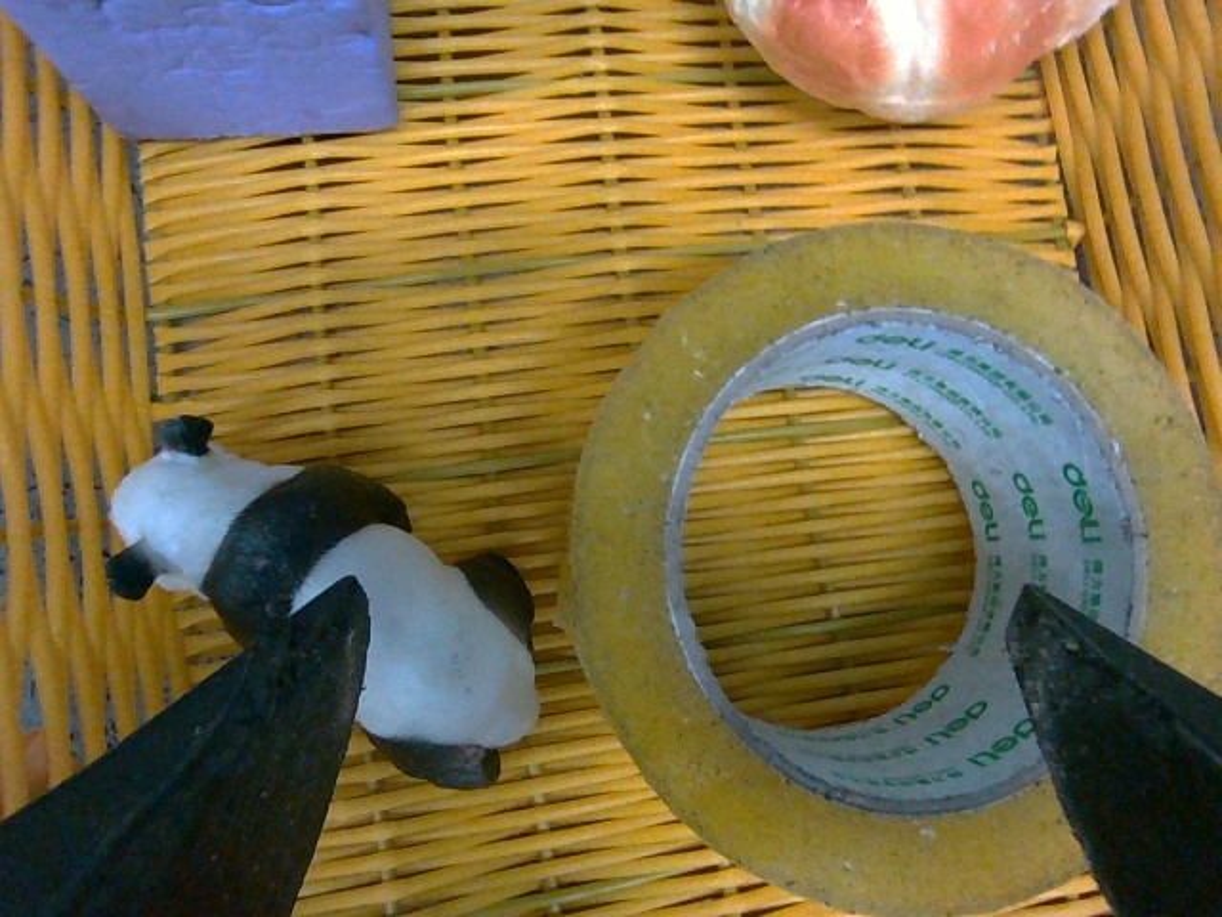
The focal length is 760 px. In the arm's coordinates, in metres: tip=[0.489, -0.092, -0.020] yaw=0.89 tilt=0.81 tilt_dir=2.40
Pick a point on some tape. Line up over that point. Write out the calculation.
Tape: at (631, 575)
Where the gripper would land: (671, 617)
Offset right in the picture ≈ -0.006 m
Offset up in the picture ≈ 0.006 m
Picture right, in the arm's axes = (cos(yaw), sin(yaw)) = (cos(0.89), sin(0.89)) = (0.629, 0.777)
Picture up, in the arm's axes = (-sin(yaw), cos(yaw)) = (-0.777, 0.629)
Move = offset right × picture right + offset up × picture up = -0.006 × (0.629, 0.777) + 0.006 × (-0.777, 0.629) = (-0.008, -0.001) m
New position = tip + move = (0.489, -0.092) + (-0.008, -0.001) = (0.481, -0.093) m
Length of the move = √((-0.008)² + (-0.001)²) = 0.008 m
Already lined up (within 0.02 m)? 0.008 < 0.02, so yes
